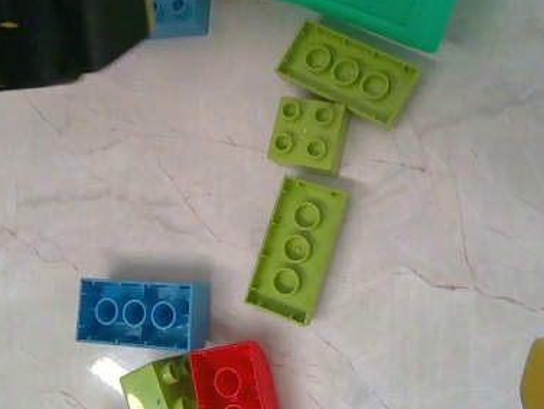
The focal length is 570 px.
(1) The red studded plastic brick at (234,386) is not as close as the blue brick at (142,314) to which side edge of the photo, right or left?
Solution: left
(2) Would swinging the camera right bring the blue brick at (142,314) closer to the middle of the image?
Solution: no
